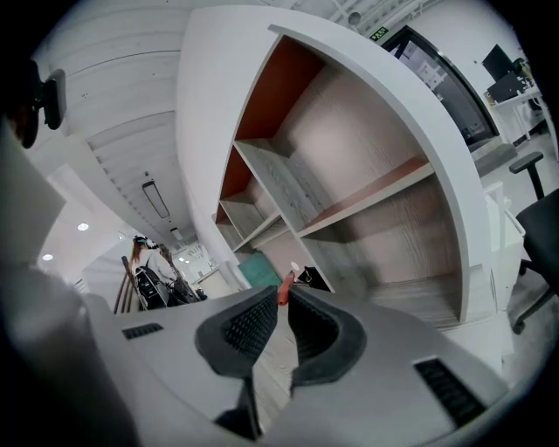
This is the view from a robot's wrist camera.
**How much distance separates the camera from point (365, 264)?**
approximately 33.4 cm

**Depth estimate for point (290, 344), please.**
approximately 30.9 cm

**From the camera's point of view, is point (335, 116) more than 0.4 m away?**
nope

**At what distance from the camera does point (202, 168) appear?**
approximately 93.0 cm

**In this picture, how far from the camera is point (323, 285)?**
approximately 39.0 cm

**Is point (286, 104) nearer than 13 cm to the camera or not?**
nope

